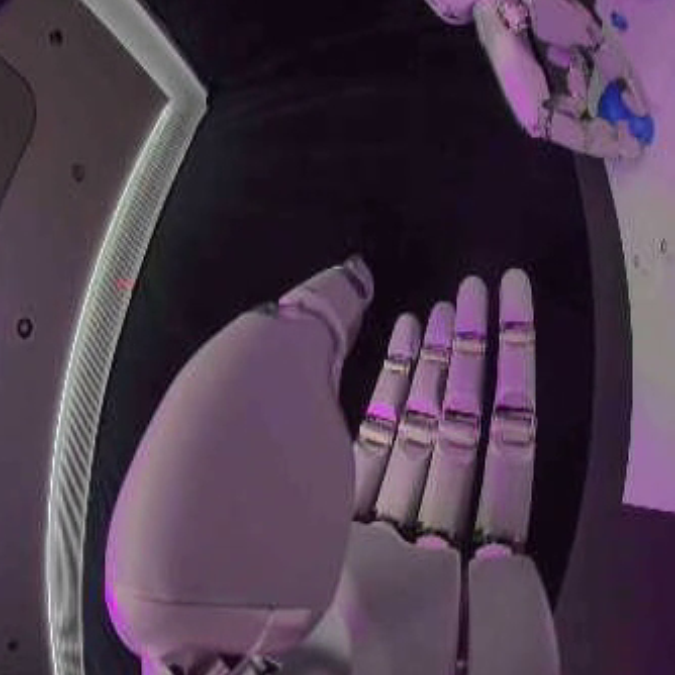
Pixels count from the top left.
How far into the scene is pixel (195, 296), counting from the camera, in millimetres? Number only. 842
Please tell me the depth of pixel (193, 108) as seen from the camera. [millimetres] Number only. 1459
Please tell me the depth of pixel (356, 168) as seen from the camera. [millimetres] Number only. 729
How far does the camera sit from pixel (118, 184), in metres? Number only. 1.096
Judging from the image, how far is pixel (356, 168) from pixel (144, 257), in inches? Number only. 42.0
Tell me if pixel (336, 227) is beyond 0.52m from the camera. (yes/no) yes
